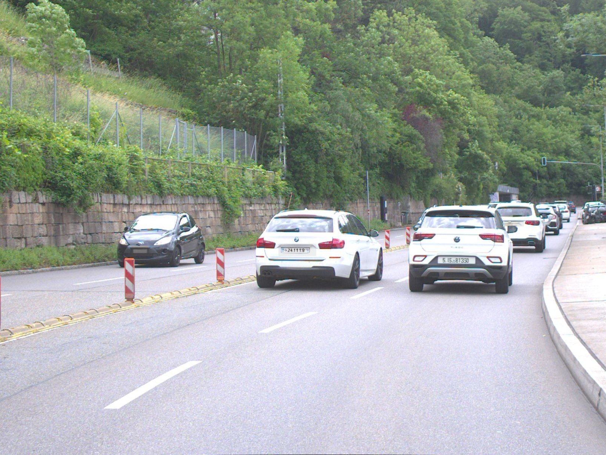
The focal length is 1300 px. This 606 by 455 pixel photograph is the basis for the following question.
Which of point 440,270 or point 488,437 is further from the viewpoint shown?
point 440,270

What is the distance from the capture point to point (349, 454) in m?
8.13

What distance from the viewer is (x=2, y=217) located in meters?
30.7

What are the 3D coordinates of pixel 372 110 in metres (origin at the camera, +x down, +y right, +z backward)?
(-6.74, 4.04, -75.46)

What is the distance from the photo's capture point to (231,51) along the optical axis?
67.6m

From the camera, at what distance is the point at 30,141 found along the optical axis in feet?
109

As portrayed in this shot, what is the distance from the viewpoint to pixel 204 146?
52479 mm

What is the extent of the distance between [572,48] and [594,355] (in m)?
35.8

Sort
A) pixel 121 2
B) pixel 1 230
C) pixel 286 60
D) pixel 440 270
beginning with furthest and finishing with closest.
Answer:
pixel 121 2 > pixel 286 60 > pixel 1 230 > pixel 440 270

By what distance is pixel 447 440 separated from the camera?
8.59 meters

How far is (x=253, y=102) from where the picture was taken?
62.8 meters

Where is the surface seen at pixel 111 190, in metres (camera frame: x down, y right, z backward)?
(-1.07, -5.55, -37.67)

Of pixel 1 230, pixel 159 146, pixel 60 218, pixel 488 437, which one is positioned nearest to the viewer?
pixel 488 437

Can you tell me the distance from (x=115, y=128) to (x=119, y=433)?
3444 cm

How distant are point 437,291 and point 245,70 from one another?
157ft

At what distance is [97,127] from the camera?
40.8 metres

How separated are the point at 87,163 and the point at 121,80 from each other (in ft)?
84.1

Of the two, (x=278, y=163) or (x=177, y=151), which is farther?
(x=278, y=163)

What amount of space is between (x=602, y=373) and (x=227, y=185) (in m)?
39.3

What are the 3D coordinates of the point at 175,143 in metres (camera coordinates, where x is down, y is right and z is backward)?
(-3.15, -4.77, -48.75)

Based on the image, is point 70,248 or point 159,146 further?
point 159,146

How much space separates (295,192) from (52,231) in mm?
29641

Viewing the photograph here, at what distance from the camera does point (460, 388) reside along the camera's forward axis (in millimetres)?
10954
